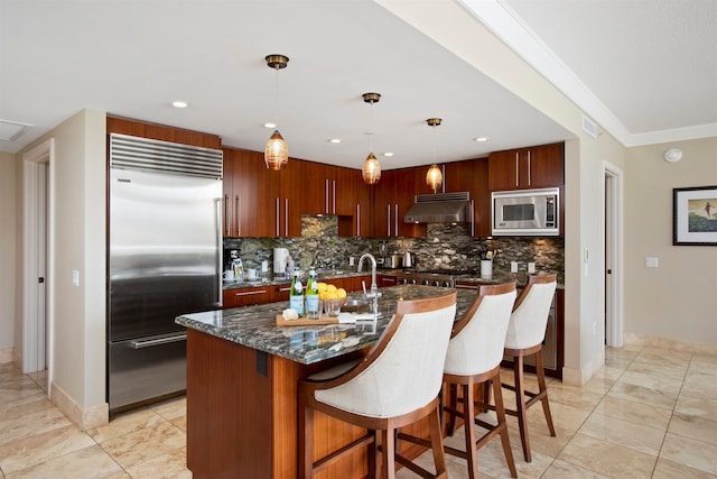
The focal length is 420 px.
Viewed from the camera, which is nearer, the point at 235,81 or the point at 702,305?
the point at 235,81

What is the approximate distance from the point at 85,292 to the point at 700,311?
620 cm

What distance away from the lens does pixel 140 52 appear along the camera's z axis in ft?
6.97

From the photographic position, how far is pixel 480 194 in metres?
5.02

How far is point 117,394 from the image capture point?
128 inches

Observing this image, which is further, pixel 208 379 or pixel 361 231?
pixel 361 231

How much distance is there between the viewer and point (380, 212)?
6031 millimetres

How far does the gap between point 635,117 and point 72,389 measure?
581 cm

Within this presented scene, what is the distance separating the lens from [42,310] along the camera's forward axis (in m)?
4.44

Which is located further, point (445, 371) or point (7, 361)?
point (7, 361)

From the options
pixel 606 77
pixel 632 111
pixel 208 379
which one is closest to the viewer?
pixel 208 379

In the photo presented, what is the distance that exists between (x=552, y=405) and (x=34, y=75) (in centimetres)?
432

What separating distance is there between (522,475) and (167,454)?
2.19m

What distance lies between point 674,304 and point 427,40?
489cm

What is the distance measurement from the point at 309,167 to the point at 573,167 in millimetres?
2931

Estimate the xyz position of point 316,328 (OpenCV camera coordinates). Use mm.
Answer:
(-208, 438, 2078)

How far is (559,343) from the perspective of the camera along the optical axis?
409 cm

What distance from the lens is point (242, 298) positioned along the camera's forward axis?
4.17 meters

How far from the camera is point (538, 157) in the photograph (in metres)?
4.27

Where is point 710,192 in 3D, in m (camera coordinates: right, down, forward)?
(3.98, -0.53, 4.74)

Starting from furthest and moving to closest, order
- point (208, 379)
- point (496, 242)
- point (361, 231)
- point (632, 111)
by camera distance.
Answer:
point (361, 231), point (496, 242), point (632, 111), point (208, 379)

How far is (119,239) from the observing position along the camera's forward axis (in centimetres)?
322

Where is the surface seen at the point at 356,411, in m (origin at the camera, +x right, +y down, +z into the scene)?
(-0.01, 0.70, 1.71)
